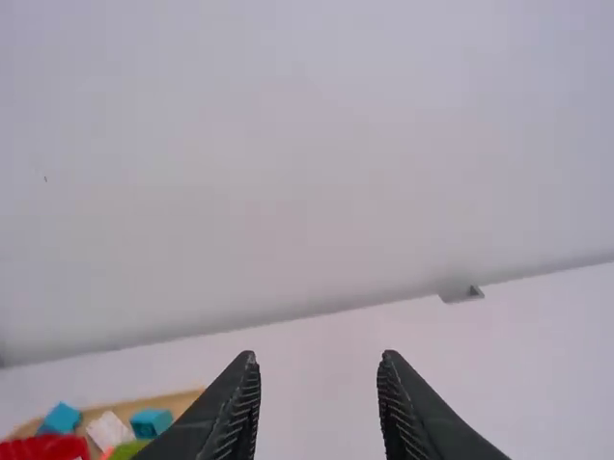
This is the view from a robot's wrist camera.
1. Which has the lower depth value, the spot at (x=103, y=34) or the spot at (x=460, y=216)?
the spot at (x=103, y=34)
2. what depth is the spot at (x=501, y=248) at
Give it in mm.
roughly 614 millimetres
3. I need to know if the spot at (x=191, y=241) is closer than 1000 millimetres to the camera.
yes
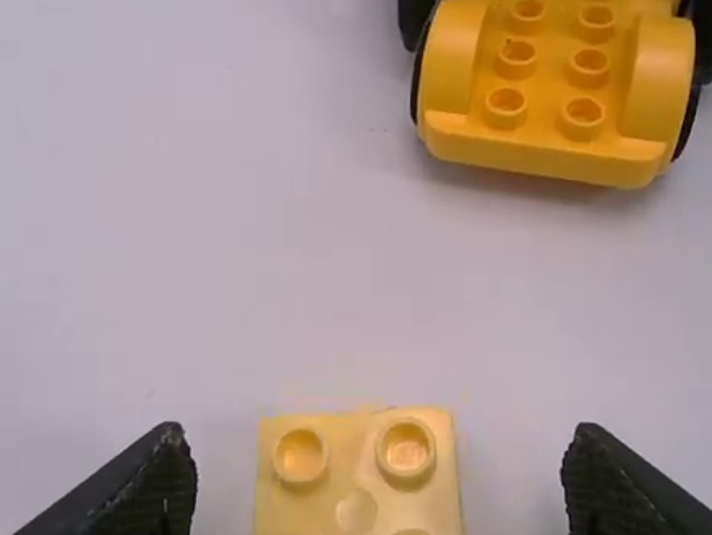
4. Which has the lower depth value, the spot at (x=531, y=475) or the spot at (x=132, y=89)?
the spot at (x=531, y=475)
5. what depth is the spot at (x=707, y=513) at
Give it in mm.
roughly 67 millimetres
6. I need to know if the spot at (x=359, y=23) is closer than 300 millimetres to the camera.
yes
